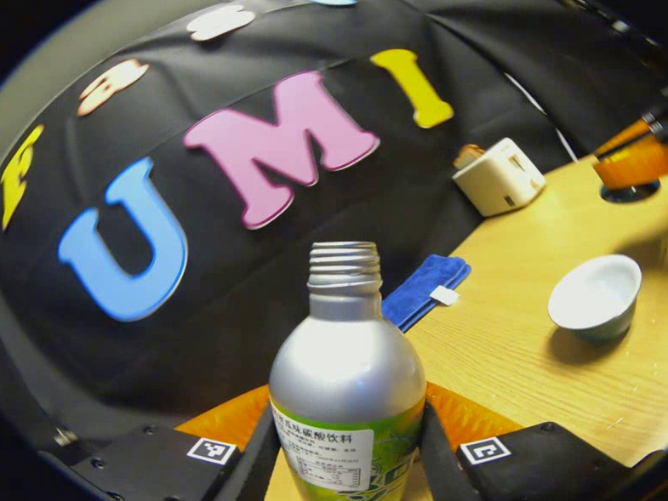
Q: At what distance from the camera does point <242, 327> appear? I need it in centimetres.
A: Around 46.7 centimetres
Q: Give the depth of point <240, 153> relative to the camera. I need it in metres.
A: Around 0.442 metres
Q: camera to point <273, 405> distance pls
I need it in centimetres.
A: Around 8.8 centimetres
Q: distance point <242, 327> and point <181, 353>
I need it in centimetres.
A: Around 14.6 centimetres
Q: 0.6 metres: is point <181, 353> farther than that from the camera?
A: No
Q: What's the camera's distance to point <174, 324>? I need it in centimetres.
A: Around 42.9 centimetres
